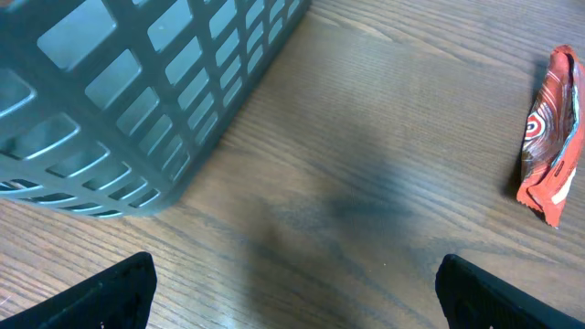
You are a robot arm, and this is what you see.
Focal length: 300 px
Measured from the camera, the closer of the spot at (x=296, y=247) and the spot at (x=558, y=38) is the spot at (x=296, y=247).
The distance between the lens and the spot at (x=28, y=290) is 8.1 in.
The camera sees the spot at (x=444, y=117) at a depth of 10.8 in.
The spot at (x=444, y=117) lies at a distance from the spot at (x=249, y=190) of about 7.5 in.
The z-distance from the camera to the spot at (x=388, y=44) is 12.2 in.
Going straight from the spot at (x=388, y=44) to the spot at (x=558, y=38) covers 7.4 in.
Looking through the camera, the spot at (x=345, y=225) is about 9.0 in away.
